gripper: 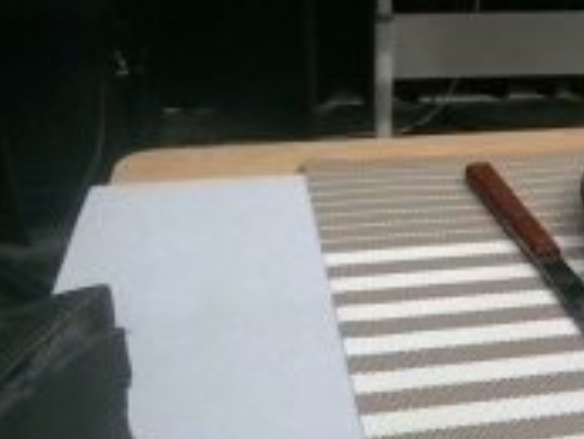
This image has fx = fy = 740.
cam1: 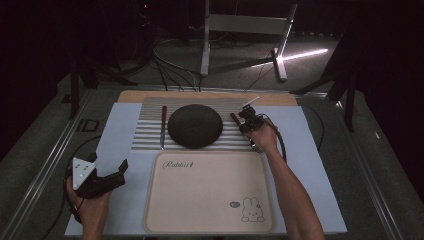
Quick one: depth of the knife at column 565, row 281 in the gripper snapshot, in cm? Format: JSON {"value_cm": 31.2}
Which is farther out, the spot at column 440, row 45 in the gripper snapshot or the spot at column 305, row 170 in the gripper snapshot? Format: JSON {"value": "spot at column 440, row 45 in the gripper snapshot"}
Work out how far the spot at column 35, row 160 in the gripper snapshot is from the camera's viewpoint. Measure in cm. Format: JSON {"value_cm": 144.3}
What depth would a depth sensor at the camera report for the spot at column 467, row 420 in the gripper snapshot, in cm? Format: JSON {"value_cm": 24.9}
